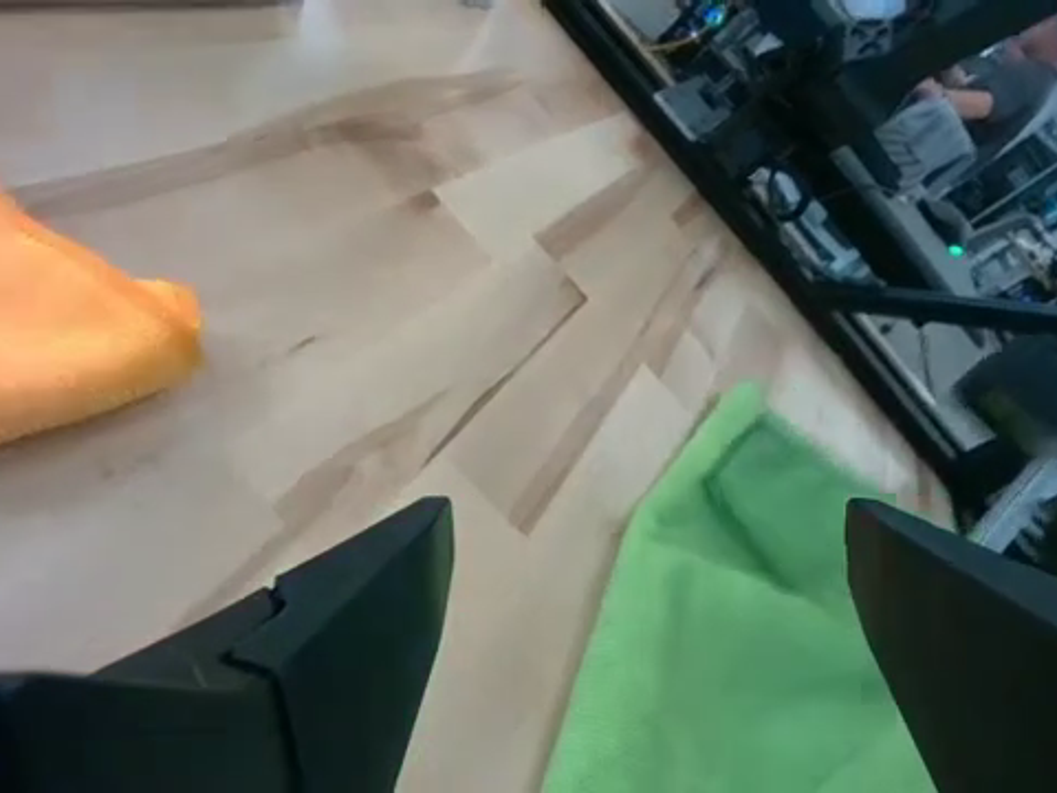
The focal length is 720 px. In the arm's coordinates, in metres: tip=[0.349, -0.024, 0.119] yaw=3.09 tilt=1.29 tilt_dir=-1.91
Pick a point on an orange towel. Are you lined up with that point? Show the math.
Orange towel: at (29, 340)
Where the gripper would land if it went straight down: (282, 738)
Offset right in the picture ≈ -0.089 m
Offset up in the picture ≈ 0.051 m
Picture right, in the arm's axes = (cos(yaw), sin(yaw)) = (cos(3.09), sin(3.09)) = (-0.999, 0.052)
Picture up, in the arm's axes = (-sin(yaw), cos(yaw)) = (-0.052, -0.999)
Move = offset right × picture right + offset up × picture up = -0.089 × (-0.999, 0.052) + 0.051 × (-0.052, -0.999) = (0.086, -0.056) m
New position = tip + move = (0.349, -0.024) + (0.086, -0.056) = (0.435, -0.080) m
Distance to move = √(0.086² + (-0.056)²) = 0.103 m
Lined up (within 0.02 m)? 0.103 ≥ 0.02, so no
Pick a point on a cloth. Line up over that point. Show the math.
Cloth: at (727, 701)
Where the gripper would land if it went straight down: (282, 738)
Offset right in the picture ≈ 0.166 m
Offset up in the picture ≈ 0.060 m
Picture right, in the arm's axes = (cos(yaw), sin(yaw)) = (cos(3.09), sin(3.09)) = (-0.999, 0.052)
Picture up, in the arm's axes = (-sin(yaw), cos(yaw)) = (-0.052, -0.999)
Move = offset right × picture right + offset up × picture up = 0.166 × (-0.999, 0.052) + 0.060 × (-0.052, -0.999) = (-0.169, -0.051) m
New position = tip + move = (0.349, -0.024) + (-0.169, -0.051) = (0.180, -0.075) m
Distance to move = √((-0.169)² + (-0.051)²) = 0.177 m
Lined up to begin with (within 0.02 m)? 0.177 ≥ 0.02, so no
